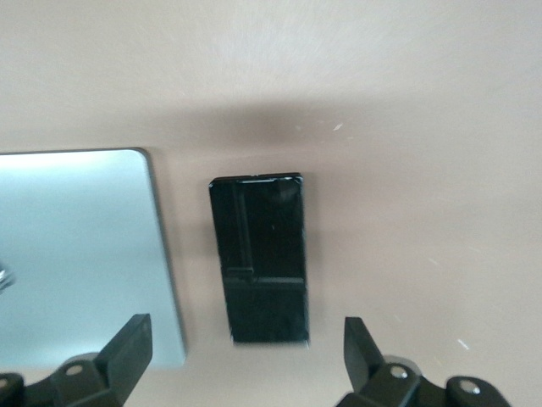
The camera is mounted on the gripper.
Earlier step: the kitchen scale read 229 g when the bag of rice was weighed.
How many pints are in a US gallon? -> There are 8 US pints in a US gallon.
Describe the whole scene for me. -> A black phone lies on a pale beige surface, with part of a flat, silvery-blue device to its left. Two dark gripper fingers reach in from the bottom corners, and soft shadows fall around the objects.
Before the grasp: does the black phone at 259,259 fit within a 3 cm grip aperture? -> no
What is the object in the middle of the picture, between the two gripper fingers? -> It is a black phone lying flat on the surface.
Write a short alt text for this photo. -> A black phone and a flat silvery-blue device with rounded corners lie on a pale surface, with two dark gripper fingers at the bottom.
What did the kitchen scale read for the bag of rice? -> 229 g
